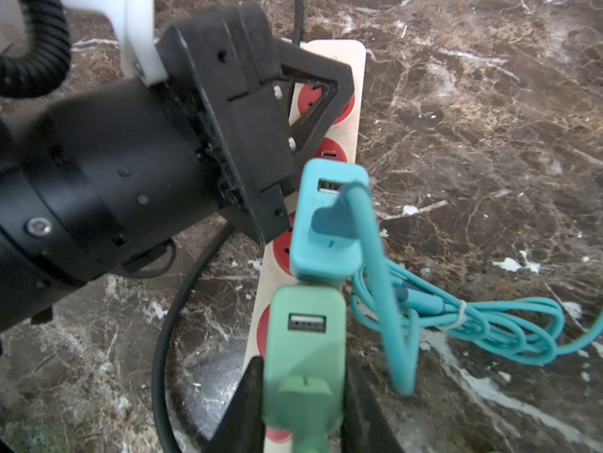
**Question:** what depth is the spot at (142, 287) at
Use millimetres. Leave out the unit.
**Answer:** 179

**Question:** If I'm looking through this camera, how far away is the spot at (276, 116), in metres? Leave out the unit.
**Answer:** 0.080

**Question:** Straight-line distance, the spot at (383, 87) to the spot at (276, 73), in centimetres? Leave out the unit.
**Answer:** 14.9

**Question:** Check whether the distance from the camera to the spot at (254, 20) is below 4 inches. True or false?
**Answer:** true

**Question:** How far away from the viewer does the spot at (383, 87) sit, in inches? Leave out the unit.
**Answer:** 7.7

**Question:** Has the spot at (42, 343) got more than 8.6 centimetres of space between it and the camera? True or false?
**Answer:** true

